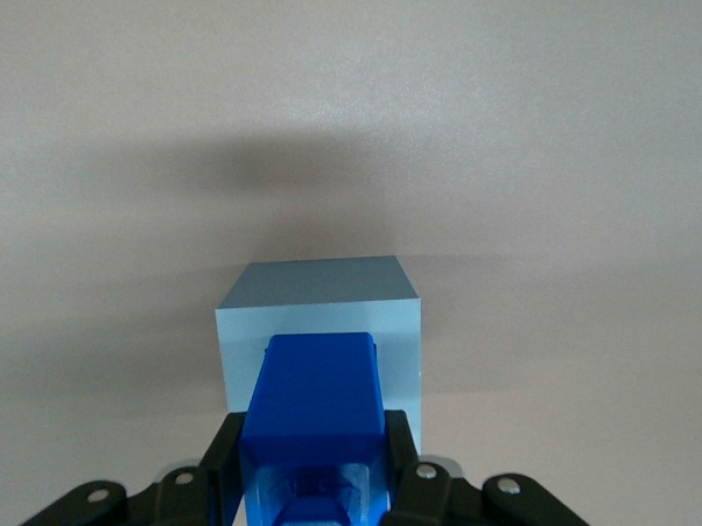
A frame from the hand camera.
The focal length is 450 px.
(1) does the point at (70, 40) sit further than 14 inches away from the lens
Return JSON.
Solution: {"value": false}
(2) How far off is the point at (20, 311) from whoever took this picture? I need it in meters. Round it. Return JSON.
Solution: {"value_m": 0.27}
